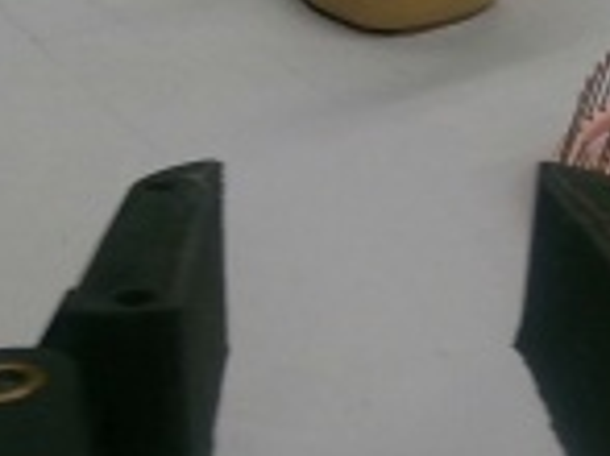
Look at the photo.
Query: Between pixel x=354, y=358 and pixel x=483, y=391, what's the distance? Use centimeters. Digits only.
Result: 2.8
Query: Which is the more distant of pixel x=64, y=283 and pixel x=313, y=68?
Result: pixel x=313, y=68
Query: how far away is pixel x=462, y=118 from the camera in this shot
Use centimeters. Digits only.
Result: 27.0
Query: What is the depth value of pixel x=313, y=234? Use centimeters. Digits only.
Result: 21.9
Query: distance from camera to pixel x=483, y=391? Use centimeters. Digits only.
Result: 18.4
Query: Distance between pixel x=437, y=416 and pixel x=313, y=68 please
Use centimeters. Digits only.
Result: 14.0
